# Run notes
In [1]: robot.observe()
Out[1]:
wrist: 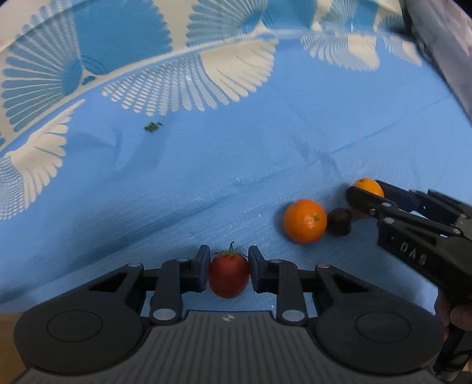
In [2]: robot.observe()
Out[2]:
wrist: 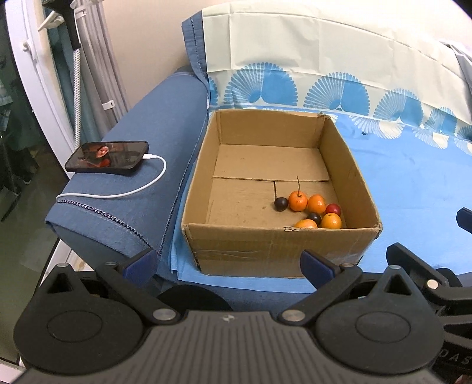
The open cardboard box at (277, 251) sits twelve inches from the camera.
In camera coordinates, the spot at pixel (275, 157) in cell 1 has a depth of eight inches.
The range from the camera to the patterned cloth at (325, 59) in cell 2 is twenty-four inches.
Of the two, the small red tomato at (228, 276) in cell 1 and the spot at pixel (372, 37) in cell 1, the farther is the spot at pixel (372, 37) in cell 1.
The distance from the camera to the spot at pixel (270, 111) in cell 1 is nine inches.
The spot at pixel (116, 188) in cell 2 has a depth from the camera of twelve inches.
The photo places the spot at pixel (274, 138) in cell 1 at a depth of nine inches.
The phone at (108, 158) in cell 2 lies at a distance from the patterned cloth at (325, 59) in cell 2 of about twenty-nine inches.
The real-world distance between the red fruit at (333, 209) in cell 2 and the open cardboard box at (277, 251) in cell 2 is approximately six inches.
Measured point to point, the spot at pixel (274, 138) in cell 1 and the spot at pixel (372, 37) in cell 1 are nineteen inches apart.
